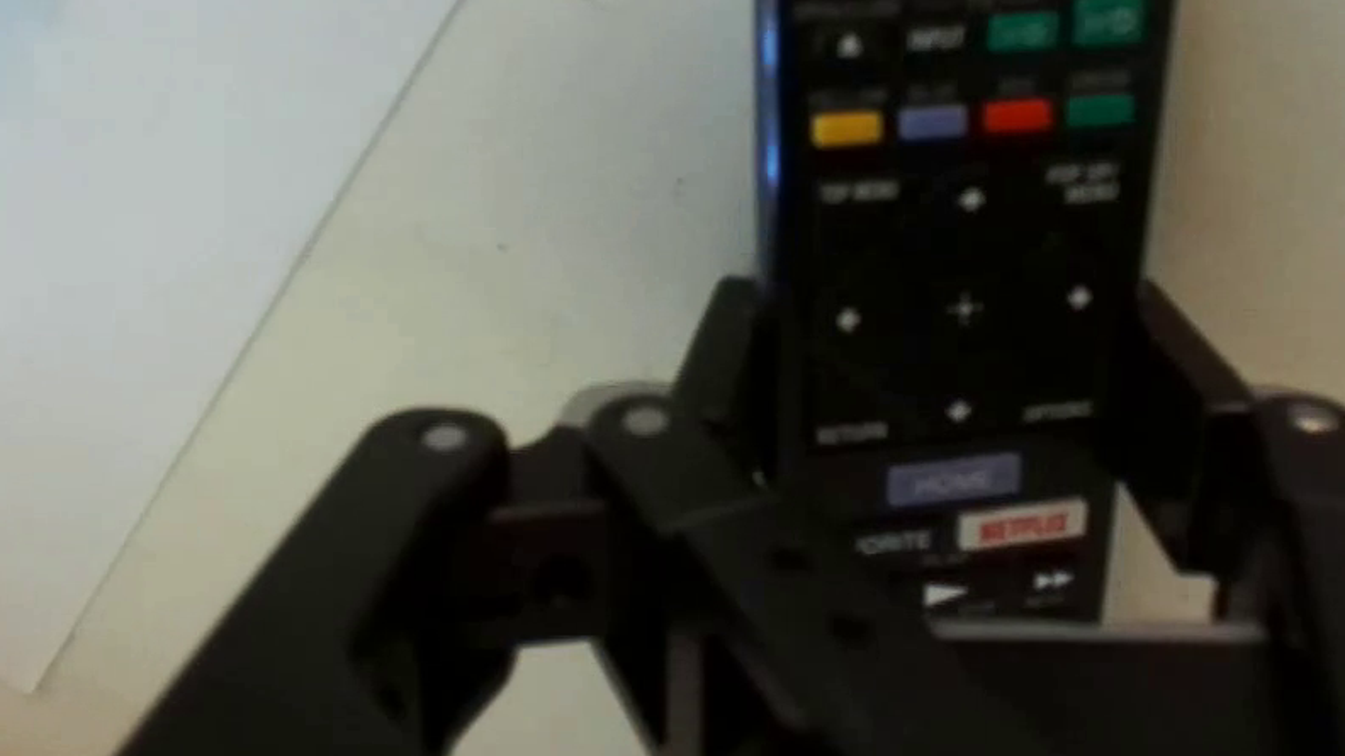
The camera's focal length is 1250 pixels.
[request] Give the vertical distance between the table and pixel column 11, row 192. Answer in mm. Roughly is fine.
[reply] 0 mm
